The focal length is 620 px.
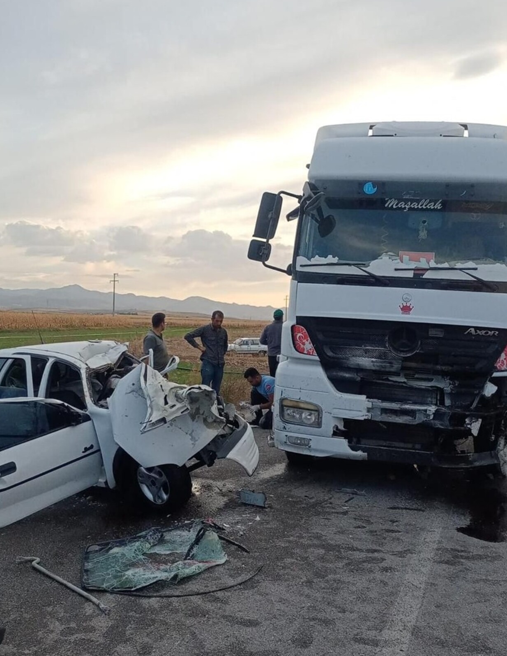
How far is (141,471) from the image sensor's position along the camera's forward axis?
532 centimetres

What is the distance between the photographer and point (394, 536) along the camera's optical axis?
4.93m

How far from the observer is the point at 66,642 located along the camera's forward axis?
10.8ft

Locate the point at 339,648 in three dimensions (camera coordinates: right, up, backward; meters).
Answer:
(0.45, -1.67, -3.22)

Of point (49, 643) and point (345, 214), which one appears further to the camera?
point (345, 214)

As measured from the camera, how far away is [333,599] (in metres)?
3.79

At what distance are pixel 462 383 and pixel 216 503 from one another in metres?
2.48

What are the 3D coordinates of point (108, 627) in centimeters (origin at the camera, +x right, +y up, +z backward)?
(-80, -166, -344)

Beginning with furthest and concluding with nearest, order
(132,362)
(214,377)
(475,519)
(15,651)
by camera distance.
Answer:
(214,377), (132,362), (475,519), (15,651)

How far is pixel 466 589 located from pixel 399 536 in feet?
3.27

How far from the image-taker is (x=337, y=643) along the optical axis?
10.7 ft

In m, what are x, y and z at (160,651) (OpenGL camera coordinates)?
(-0.48, -1.67, -3.19)

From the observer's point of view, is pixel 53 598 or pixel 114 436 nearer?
pixel 53 598

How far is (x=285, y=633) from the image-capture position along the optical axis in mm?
3378

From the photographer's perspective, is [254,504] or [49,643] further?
[254,504]

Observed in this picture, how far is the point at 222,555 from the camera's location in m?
4.39

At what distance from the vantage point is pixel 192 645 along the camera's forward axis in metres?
3.26

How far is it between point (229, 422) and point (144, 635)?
2542 mm

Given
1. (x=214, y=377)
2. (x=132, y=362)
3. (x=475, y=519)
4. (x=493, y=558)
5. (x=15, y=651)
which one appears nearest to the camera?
(x=15, y=651)

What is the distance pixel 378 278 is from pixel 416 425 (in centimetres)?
137

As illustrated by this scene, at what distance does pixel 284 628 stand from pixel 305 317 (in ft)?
9.69

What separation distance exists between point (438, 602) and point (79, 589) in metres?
2.21

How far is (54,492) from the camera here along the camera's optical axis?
15.8ft
